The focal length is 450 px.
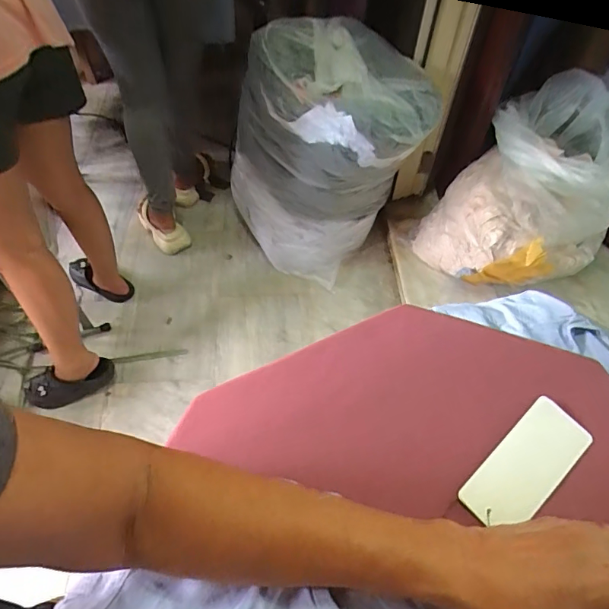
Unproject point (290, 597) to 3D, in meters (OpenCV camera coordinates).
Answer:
(-0.009, 0.195, 0.302)

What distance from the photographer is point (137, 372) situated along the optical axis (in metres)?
1.331

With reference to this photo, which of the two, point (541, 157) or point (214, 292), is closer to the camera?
point (541, 157)

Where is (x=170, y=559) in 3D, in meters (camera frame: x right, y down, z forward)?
(-0.084, 0.160, 0.285)

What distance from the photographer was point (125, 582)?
12.16 inches

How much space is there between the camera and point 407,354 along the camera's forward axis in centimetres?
41.0

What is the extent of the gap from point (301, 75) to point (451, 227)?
2.082 feet

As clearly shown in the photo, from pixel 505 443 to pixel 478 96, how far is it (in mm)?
1382

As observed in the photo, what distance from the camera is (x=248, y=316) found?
4.784 ft

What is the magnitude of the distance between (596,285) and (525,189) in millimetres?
548

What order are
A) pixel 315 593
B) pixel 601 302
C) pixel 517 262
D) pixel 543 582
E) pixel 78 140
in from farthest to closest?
pixel 78 140
pixel 601 302
pixel 517 262
pixel 315 593
pixel 543 582

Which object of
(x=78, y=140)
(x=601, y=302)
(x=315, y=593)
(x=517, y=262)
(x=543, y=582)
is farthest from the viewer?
(x=78, y=140)

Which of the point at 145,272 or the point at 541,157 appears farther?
the point at 145,272

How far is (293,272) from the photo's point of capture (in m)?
1.519

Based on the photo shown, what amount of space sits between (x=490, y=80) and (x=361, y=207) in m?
0.540

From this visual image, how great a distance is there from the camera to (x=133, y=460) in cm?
28.5

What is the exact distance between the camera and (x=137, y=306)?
144.5cm

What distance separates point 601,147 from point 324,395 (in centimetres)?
131.4

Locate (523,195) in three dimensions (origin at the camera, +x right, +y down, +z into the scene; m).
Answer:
(0.599, -0.298, 1.237)

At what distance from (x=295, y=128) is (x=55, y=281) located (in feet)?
2.382

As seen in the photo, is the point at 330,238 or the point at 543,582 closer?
the point at 543,582

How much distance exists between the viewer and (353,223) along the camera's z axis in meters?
1.503

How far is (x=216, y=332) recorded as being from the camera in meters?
1.393
